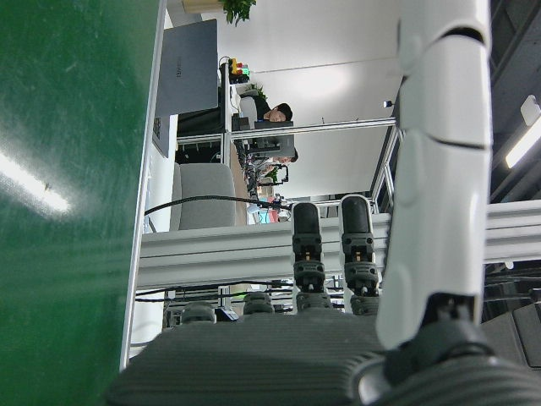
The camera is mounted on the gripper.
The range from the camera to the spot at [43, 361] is 180 millimetres.
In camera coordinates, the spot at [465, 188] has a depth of 76 millimetres.
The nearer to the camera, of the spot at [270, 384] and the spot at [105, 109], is the spot at [270, 384].
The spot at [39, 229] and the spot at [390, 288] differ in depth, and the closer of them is the spot at [390, 288].
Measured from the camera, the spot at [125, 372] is 89 millimetres away.
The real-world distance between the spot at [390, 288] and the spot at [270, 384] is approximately 32 millimetres.
